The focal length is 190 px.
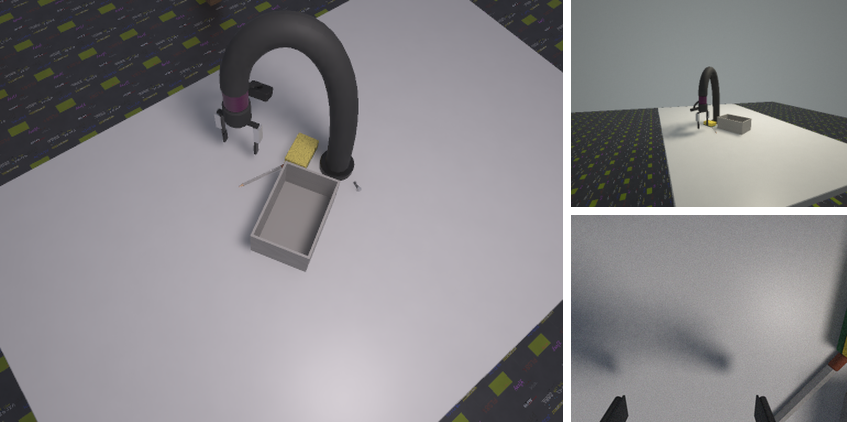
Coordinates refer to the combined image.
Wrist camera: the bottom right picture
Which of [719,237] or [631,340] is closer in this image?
[719,237]

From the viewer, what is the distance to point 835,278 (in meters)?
0.137

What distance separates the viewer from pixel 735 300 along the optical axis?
13.9 centimetres

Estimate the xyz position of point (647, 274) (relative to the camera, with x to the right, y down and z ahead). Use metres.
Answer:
(-0.042, -0.030, 0.131)

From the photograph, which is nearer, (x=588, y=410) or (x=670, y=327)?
(x=670, y=327)

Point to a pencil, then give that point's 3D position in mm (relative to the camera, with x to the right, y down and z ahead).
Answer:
(811,387), at (84, 57, 156)

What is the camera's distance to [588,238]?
4.85 inches

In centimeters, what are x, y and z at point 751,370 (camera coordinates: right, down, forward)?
(3.5, 4.2, 15.7)

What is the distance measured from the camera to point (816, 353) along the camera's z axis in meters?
0.155

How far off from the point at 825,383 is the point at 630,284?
17.7 centimetres

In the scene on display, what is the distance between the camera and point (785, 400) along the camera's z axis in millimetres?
168

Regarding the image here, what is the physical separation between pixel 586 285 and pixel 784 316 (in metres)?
0.144

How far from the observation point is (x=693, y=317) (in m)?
0.142

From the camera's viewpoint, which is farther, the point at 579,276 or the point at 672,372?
the point at 672,372

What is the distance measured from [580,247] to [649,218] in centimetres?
4.9

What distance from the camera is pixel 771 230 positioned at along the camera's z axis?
12.5 centimetres

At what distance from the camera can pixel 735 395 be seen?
16.5cm

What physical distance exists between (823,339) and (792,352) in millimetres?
26
